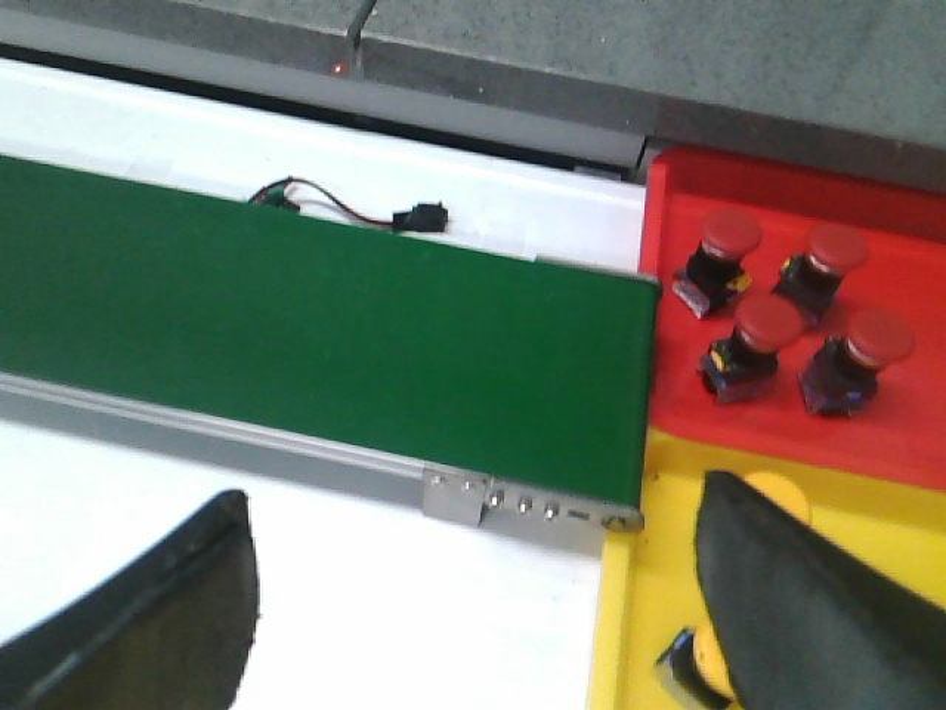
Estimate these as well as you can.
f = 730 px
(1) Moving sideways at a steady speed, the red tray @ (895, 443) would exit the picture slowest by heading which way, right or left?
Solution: Left
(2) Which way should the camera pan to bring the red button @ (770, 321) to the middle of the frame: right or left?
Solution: Right
